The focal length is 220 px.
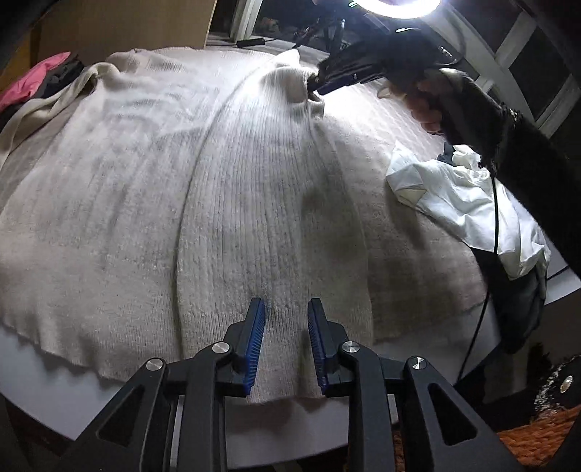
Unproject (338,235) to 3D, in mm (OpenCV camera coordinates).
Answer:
(39, -7, 174)

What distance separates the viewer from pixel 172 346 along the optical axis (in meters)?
0.11

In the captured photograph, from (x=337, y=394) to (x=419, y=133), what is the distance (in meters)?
0.54

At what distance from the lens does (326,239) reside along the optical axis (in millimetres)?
168

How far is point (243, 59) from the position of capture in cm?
32.2

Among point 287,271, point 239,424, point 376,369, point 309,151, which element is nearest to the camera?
point 376,369

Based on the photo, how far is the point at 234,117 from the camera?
20.7 cm

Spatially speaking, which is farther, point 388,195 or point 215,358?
point 388,195

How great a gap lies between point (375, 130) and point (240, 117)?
0.732 feet

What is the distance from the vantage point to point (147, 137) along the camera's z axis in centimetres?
17.2

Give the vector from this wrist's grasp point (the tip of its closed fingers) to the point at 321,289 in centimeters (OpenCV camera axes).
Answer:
(2.2, -0.4, 1.8)

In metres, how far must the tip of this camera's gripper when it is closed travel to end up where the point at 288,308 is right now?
0.008

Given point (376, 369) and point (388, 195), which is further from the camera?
point (388, 195)

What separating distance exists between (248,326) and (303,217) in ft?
0.33

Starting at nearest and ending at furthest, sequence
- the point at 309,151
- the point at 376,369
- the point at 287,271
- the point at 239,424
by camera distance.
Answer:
the point at 376,369
the point at 239,424
the point at 287,271
the point at 309,151

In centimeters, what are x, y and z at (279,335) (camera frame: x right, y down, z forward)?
(-0.6, 5.5, 12.7)

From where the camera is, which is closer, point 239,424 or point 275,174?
point 239,424

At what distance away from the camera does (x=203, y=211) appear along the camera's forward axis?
0.15 m

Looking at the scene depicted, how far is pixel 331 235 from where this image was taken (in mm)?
172

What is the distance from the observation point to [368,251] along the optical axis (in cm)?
17.7

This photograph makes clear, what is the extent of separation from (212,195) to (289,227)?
61 mm

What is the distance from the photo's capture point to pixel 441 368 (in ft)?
0.48

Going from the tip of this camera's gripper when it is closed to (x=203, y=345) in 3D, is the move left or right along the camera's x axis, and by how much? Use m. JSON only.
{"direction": "left", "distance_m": 0.048}

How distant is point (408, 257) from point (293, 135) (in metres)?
0.17

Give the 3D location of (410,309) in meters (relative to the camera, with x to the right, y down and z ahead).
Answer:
(0.103, 0.055, 0.164)

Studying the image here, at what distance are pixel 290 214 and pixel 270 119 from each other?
127 mm

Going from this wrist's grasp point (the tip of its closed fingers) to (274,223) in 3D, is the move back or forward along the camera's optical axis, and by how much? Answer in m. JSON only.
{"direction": "forward", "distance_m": 0.030}
